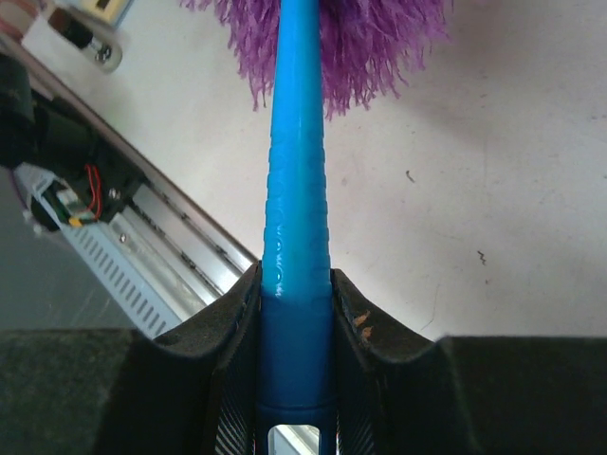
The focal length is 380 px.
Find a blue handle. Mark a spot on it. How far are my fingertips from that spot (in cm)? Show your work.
Where the fingertips would meet: at (298, 275), depth ≈ 14.9 cm
Blue handle: at (296, 395), depth ≈ 9.7 cm
Forward = object depth - fingertip depth = 9.7 - 14.9 = -5.2 cm
Right of the fingertips ≈ 0.0 cm
Down from the fingertips ≈ 2.5 cm
Total distance = √(forward² + right² + down²) = √((-5.2)² + 0.0² + 2.5²) = 5.8 cm
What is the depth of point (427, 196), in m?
0.296
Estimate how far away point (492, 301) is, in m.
0.267
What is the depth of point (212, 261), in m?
0.356
